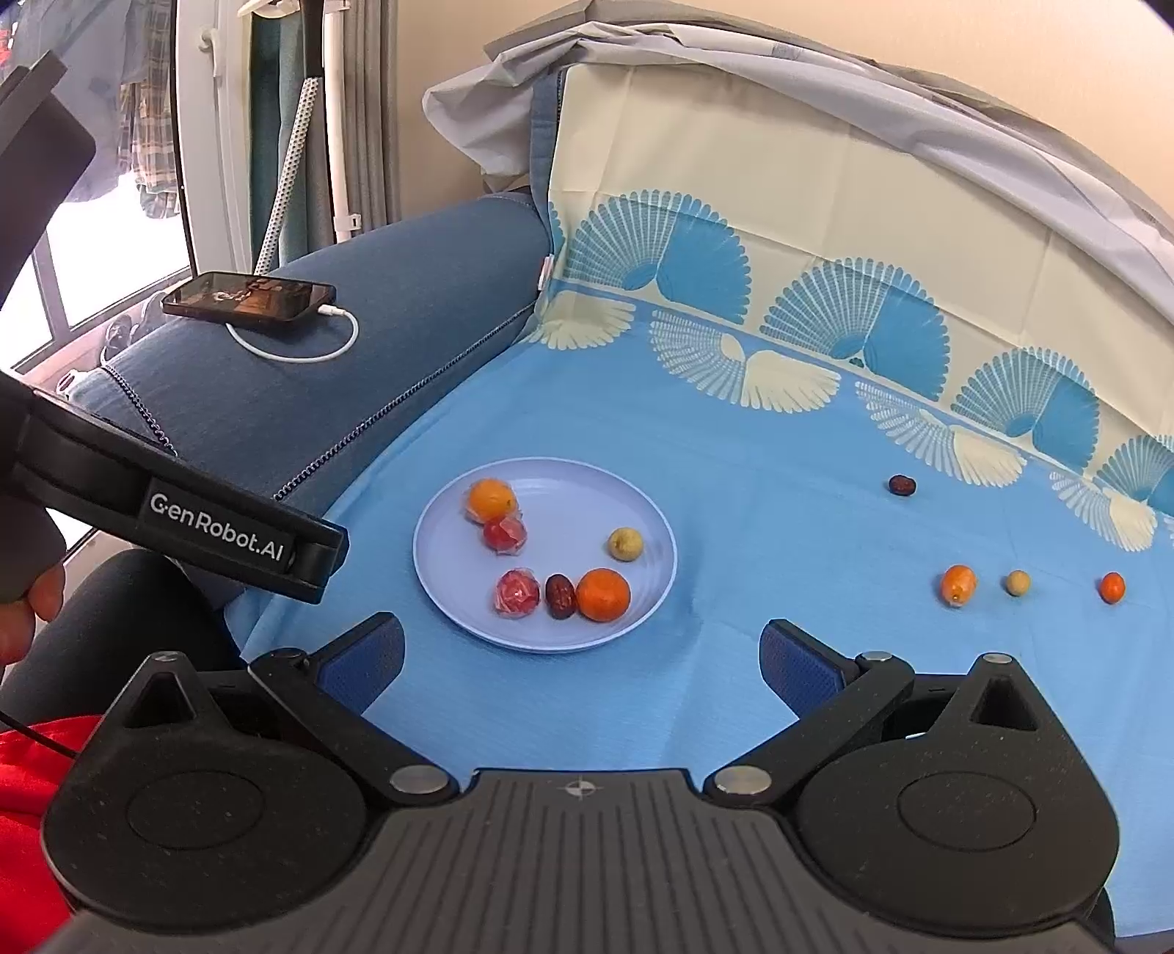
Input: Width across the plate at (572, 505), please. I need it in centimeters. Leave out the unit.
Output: 19.9
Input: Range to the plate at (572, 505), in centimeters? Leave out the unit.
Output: 47.0
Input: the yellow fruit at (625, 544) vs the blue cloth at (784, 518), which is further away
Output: blue cloth
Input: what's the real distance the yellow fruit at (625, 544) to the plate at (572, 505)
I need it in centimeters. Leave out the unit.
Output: 7.1
